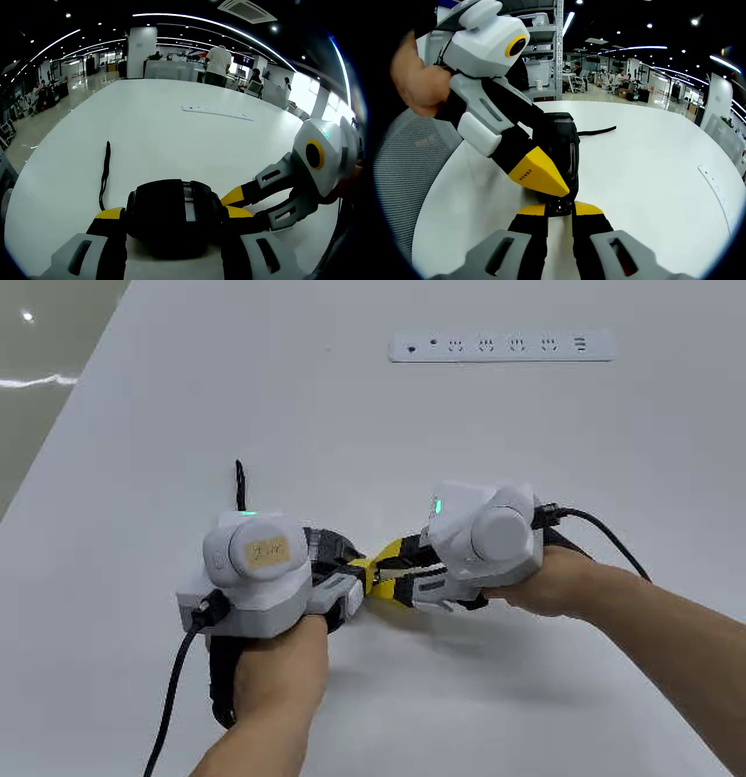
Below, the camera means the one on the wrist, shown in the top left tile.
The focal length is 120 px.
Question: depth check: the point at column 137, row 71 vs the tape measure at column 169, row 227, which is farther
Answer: point at column 137, row 71

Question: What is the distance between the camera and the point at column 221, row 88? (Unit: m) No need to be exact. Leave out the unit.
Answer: 0.86

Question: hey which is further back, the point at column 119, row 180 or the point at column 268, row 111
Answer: point at column 268, row 111

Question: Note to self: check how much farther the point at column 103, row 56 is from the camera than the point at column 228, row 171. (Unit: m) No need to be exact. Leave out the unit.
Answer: 3.47

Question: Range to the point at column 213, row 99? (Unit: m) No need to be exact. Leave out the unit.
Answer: 0.55

